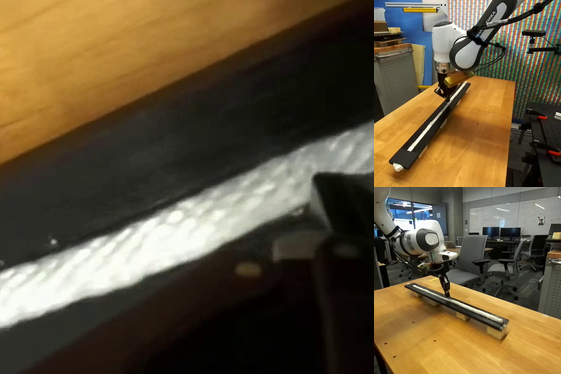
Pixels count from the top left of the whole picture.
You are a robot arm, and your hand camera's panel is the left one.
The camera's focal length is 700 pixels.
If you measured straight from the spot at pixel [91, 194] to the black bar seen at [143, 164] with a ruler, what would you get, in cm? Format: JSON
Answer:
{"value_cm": 1.8}
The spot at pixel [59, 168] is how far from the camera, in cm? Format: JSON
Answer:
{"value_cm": 19.3}
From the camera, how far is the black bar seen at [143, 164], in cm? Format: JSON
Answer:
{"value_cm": 18.8}
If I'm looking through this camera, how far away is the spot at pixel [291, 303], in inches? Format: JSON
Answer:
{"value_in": 4.8}
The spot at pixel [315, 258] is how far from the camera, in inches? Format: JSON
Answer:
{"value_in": 5.0}
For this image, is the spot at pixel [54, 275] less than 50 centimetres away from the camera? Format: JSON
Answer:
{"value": true}
